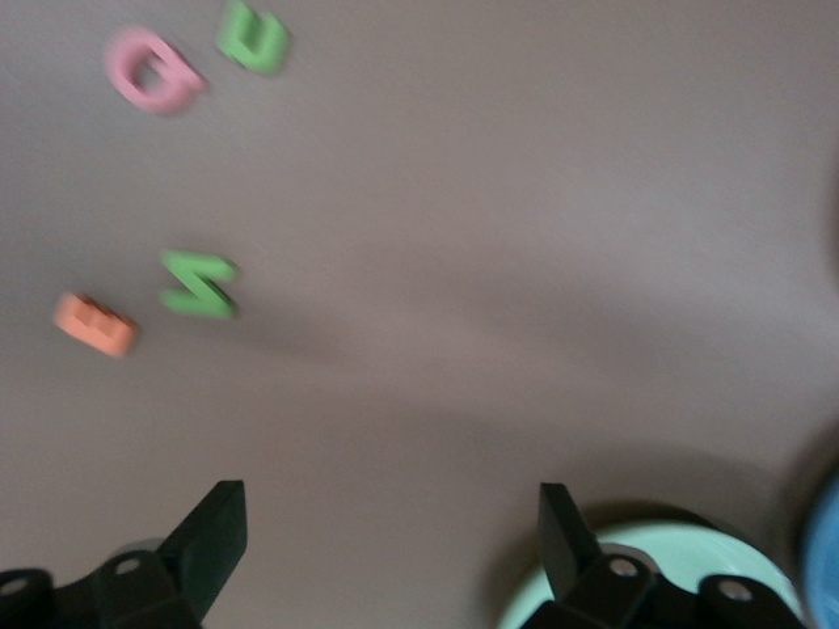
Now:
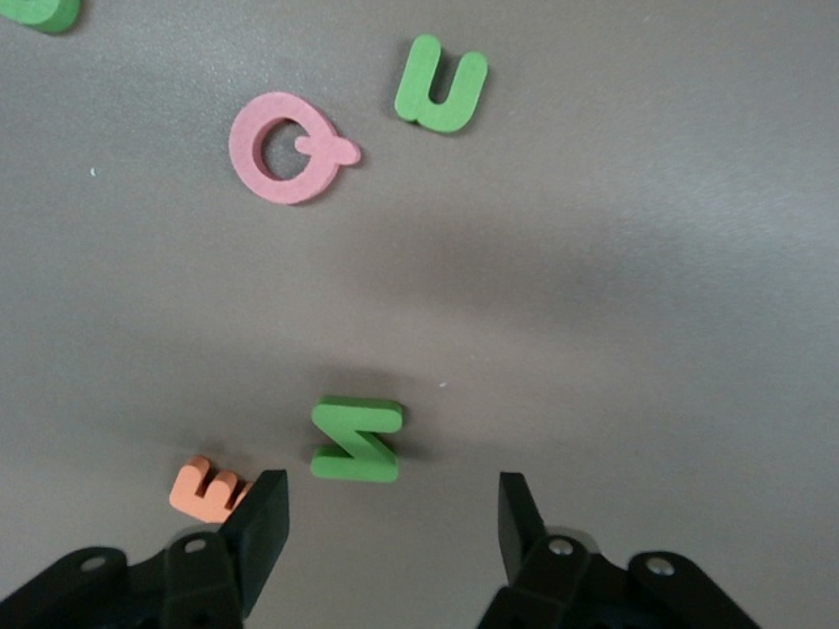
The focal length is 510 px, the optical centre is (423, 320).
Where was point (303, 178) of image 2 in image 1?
[163, 95]
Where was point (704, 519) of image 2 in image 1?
[451, 364]
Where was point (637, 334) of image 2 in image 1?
[397, 223]
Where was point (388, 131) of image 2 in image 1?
[223, 69]
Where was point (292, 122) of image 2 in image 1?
[152, 52]
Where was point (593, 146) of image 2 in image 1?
[361, 89]
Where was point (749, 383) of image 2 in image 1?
[475, 263]
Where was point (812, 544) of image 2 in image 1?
[525, 386]
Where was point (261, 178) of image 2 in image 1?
[132, 91]
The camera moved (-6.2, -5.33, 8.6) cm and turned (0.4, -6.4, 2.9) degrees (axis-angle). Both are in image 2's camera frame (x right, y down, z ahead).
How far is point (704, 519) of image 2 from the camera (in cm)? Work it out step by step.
Match in image 1: (451, 364)
Lens distortion: small
Without the rotation = (451, 364) rotated by (-0.4, 6.4, -2.9) degrees = (511, 365)
Parallax in x = 511 - 704 = -193 px
Pixels from centre = 511 - 423 = 88 px
Depth = (focal length · move right - pixels from centre · move ahead) / parallax = (510 · (-6.2) - 88 · 8.6) / (-193) = (-3162 - 756.8) / (-193) = -3918.8 / (-193) = 20.3 cm
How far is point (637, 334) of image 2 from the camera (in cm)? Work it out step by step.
Match in image 1: (397, 223)
Lens distortion: small
Without the rotation = (397, 223) rotated by (-0.4, 6.4, -2.9) degrees = (449, 227)
Parallax in x = 449 - 637 = -188 px
Pixels from centre = 449 - 423 = 26 px
Depth = (focal length · move right - pixels from centre · move ahead) / parallax = (510 · (-6.2) - 26 · 8.6) / (-188) = (-3162 - 223.6) / (-188) = -3385.6 / (-188) = 18.0 cm
